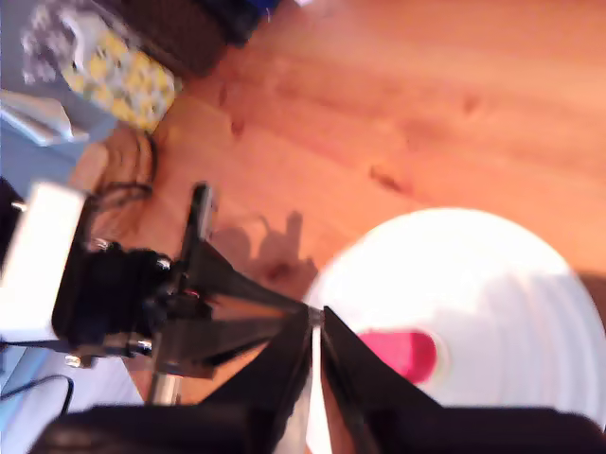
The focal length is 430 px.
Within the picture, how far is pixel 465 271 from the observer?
0.30 metres

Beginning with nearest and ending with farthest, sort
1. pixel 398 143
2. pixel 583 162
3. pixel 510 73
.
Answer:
1. pixel 583 162
2. pixel 510 73
3. pixel 398 143

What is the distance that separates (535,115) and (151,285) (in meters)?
0.29

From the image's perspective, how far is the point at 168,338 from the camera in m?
0.24

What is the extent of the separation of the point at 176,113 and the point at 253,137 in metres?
0.21

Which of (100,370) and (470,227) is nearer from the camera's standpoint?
(470,227)

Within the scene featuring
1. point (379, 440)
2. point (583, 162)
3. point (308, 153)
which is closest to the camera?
point (379, 440)

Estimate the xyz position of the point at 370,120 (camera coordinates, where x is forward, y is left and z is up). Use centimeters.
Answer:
(41.6, -6.0, 10.3)

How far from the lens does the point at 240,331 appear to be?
0.820ft

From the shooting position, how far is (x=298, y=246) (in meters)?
0.41

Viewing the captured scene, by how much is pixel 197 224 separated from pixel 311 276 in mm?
145

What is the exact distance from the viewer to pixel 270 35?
0.58m

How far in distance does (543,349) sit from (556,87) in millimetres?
192

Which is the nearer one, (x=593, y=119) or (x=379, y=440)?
(x=379, y=440)

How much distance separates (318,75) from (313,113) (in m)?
0.05

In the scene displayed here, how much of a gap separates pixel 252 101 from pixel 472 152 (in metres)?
0.31

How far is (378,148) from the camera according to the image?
0.40 m

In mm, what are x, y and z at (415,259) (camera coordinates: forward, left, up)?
(324, -80, -25)

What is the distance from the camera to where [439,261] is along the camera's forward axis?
312 millimetres

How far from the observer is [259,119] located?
0.53m

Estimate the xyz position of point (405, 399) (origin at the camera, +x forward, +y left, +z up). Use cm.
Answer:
(8.0, -1.8, -3.2)

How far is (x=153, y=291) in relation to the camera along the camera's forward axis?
24.9 cm

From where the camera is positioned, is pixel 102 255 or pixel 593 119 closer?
pixel 102 255
